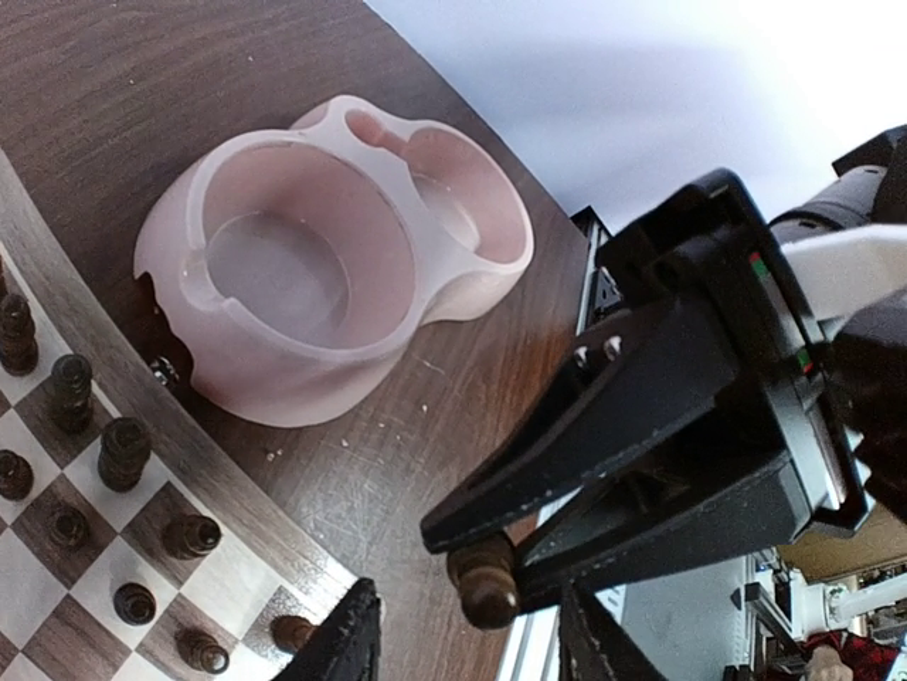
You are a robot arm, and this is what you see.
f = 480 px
[request] which way to nudge the arm for the board at [265, 573], left or right
Answer in JSON.
[reply] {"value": "left"}
[request] What planar nudge makes the fingers point straight at the pink double bowl at [301, 251] (cm)? Answer in JSON. Positive means right and down.
[reply] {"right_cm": -10.1, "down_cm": -3.2}
[request] Please estimate how far the board at [265, 573] lies ahead of the gripper tips along its pointing axis. Report lengths in cm. Answer in JSON.
[reply] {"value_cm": 5.2}
[request] would 50 centimeters of forward travel leave the gripper short of the pink double bowl at [301, 251]
Answer in JSON.
[reply] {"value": false}
